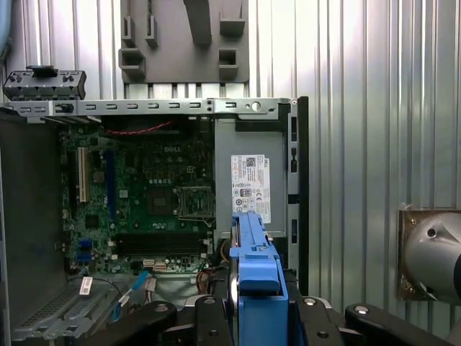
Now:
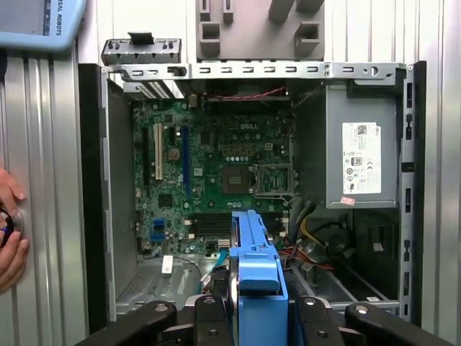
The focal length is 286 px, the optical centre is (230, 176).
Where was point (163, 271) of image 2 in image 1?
[80, 292]
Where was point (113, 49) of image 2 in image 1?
[15, 82]
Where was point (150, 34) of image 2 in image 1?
[50, 67]
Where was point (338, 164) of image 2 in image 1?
[227, 195]
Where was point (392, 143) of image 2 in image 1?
[281, 174]
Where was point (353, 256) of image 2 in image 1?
hidden
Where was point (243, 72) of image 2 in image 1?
[127, 108]
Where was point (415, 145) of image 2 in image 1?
[300, 177]
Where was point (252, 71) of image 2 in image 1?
[136, 107]
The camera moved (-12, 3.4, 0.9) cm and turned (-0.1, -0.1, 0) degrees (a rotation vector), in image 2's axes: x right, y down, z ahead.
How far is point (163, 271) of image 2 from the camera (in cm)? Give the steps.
Match in image 1: (80, 292)
Lens distortion: small
With the camera's turn undone = (80, 292) rotated by (0.1, 0.1, 0) degrees = (81, 291)
Shift in x = 81 - 163 = -82 px
Pixels from centre = 81 - 230 = -149 px
Depth = (focal length × move right - pixels from centre × move ahead) / shift = (286 × (-12) - (-149) × 0.9) / (-82) = (-3432 - (-134.1)) / (-82) = -3297.9 / (-82) = 40.2 cm
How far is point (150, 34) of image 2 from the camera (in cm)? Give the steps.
Match in image 1: (50, 67)
Lens distortion: small
With the camera's turn undone = (50, 67) rotated by (0.1, 0.1, 0) degrees = (51, 67)
Shift in x = 51 - 150 = -99 px
Pixels from centre = 51 - 230 = -179 px
Depth = (focal length × move right - pixels from centre × move ahead) / shift = (286 × (-12) - (-179) × 0.9) / (-99) = (-3432 - (-161.1)) / (-99) = -3270.9 / (-99) = 33.0 cm
